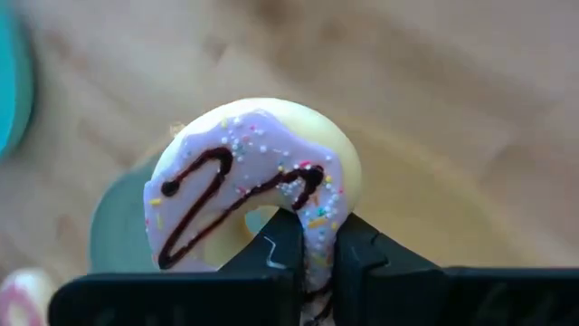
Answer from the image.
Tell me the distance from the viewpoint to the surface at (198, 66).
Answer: Around 8.3 in
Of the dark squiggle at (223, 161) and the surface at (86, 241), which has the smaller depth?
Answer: The dark squiggle at (223, 161)
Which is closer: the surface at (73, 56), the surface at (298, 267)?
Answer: The surface at (298, 267)
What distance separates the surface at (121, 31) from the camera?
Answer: Around 9.1 in
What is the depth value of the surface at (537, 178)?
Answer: Around 6.0 in
